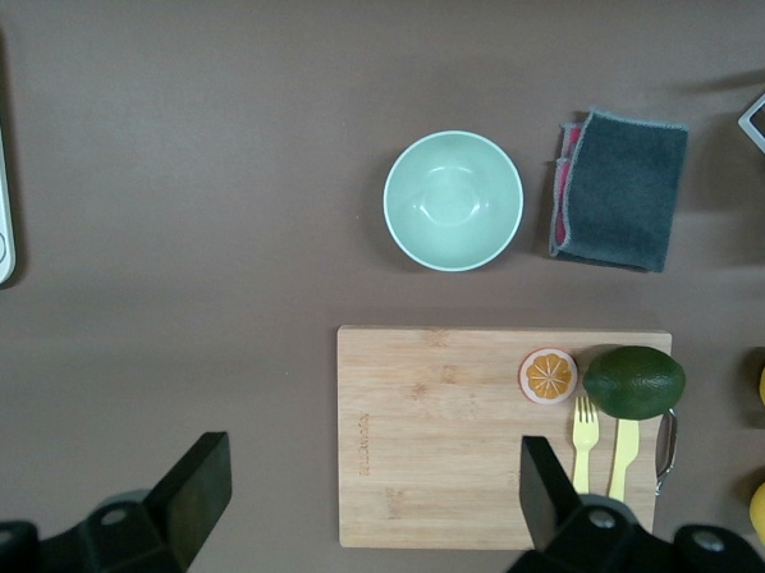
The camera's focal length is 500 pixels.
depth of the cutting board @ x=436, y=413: Looks like 49.5 cm.
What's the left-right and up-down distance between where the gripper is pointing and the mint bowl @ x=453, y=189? Translate 5.2 cm right and 9.7 cm up.
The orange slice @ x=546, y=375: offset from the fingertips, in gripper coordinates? Measured from the fingertips in gripper coordinates, the orange slice @ x=546, y=375 lies 14.5 cm right, 8.2 cm down and 31.2 cm forward.
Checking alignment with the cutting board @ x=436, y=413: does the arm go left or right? Pretty sure it's right.
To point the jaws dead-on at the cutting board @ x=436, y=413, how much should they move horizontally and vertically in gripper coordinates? To center the cutting board @ x=436, y=413 on the tool axis, the gripper moves 3.8 cm right and 12.3 cm down.
